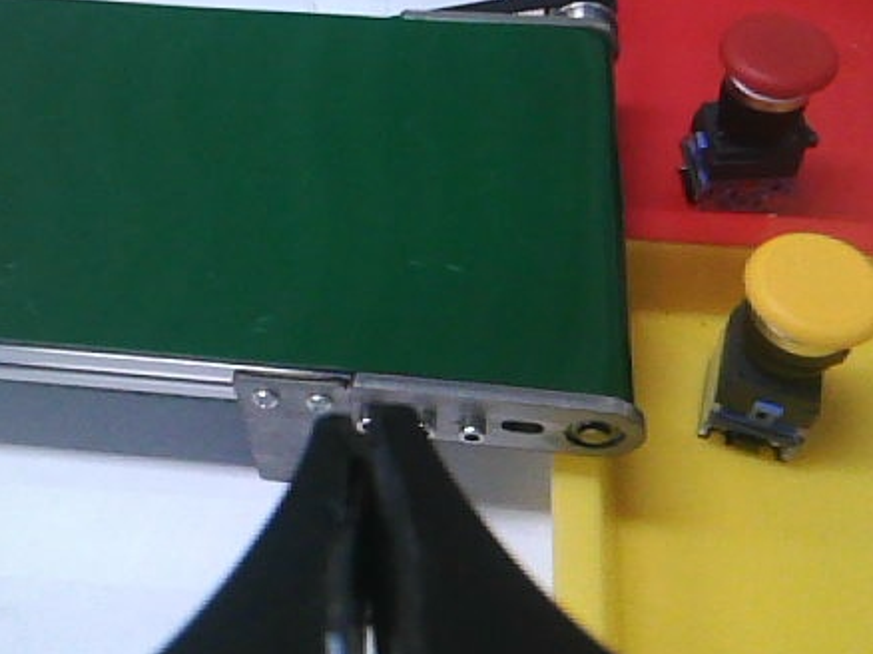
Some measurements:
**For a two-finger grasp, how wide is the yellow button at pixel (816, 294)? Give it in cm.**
3.7 cm

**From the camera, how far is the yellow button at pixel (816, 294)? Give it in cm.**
27.5 cm

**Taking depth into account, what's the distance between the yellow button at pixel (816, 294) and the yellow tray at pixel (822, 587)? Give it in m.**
0.095 m

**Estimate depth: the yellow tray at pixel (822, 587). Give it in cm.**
30.1 cm

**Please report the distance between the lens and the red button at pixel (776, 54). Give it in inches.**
13.1 in

